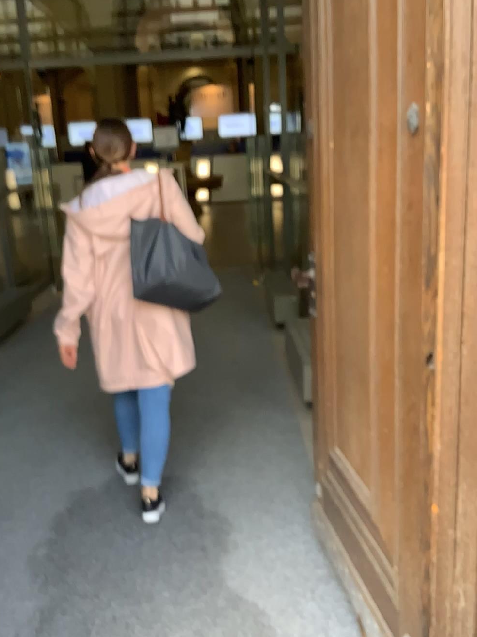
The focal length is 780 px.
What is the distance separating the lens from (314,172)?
2.55 meters

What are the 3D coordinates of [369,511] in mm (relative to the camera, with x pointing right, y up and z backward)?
(370, -544, -2191)

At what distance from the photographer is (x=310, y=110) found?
252 cm

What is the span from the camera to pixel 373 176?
193 centimetres

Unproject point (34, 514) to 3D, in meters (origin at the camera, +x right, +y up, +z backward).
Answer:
(-0.88, -0.84, -3.30)

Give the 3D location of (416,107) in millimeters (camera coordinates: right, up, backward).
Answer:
(364, 430, -1648)

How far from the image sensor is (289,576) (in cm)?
275

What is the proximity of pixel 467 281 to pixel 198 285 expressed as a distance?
147 centimetres

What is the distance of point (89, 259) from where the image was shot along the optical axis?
3015mm

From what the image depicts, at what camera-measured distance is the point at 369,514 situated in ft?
7.20

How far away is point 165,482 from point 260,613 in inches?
44.2

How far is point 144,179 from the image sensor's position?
3053 mm

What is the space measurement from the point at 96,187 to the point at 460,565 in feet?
6.61

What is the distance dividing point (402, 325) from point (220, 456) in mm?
2187

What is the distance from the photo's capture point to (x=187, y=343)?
10.1ft

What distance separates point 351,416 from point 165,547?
3.57 ft

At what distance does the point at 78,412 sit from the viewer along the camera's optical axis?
4.59 meters
